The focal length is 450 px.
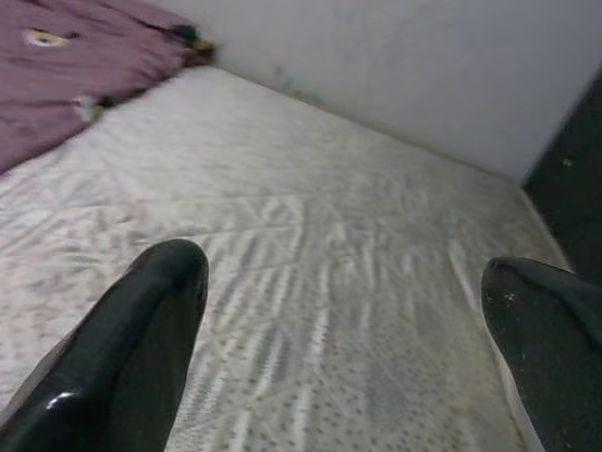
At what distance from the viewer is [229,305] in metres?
0.596

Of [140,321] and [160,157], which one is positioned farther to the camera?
[160,157]

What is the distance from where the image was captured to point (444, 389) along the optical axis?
1.963 ft

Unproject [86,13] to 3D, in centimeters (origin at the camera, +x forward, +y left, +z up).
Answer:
(120.2, 56.2, 55.7)

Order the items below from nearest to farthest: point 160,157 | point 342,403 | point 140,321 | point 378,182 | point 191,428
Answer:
point 140,321 → point 191,428 → point 342,403 → point 160,157 → point 378,182

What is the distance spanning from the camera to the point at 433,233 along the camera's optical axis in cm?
94.9

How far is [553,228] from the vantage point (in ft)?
3.726

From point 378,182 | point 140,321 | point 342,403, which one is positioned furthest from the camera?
point 378,182

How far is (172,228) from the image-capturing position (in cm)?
69.0

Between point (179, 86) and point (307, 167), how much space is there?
1.364 ft

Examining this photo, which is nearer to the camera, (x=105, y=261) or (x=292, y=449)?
(x=292, y=449)

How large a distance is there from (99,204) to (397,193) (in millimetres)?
652

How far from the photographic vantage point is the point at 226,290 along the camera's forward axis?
2.028ft

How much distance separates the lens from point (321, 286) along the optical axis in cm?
68.9

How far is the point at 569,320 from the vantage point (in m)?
0.069

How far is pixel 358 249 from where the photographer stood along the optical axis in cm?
80.8

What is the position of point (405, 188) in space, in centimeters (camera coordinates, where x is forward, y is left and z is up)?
(108.6, -25.6, 9.0)

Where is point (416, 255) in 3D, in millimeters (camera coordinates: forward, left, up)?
(857, -224, -58)

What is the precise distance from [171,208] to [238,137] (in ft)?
1.127

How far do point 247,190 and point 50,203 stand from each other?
1.070 ft

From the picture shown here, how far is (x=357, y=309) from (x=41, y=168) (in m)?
0.538

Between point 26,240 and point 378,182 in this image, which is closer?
point 26,240

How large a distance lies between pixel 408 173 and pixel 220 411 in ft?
2.809
